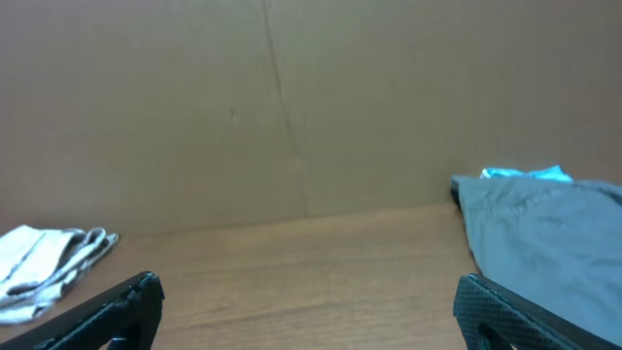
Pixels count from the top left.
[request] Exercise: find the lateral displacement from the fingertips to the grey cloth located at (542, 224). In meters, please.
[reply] right: 0.303
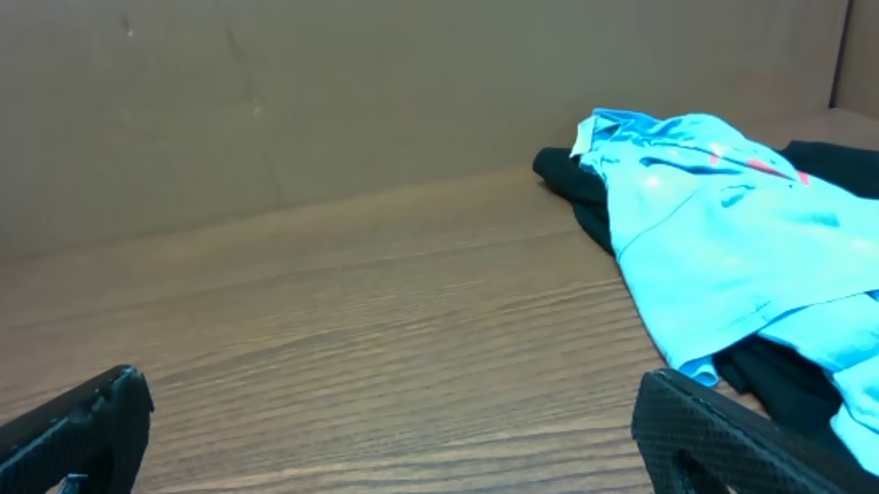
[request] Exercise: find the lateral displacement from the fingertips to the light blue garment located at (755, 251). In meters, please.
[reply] right: 0.233
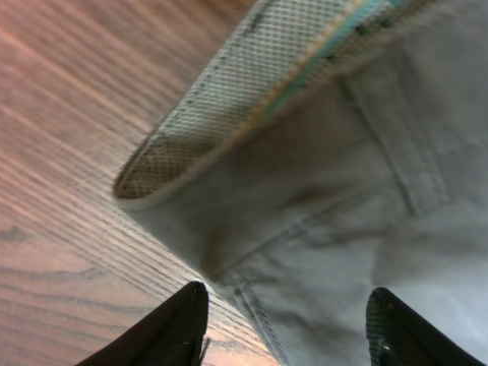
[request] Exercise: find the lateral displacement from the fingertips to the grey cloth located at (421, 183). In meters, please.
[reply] right: 0.041
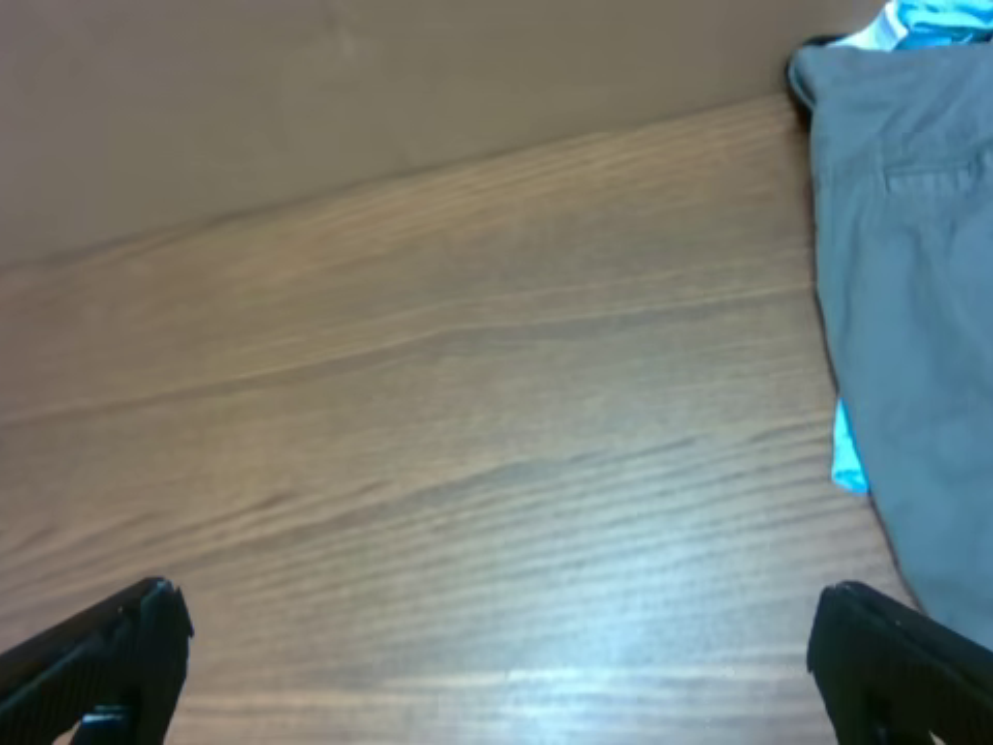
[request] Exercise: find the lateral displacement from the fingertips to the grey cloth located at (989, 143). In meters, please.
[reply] right: 0.276
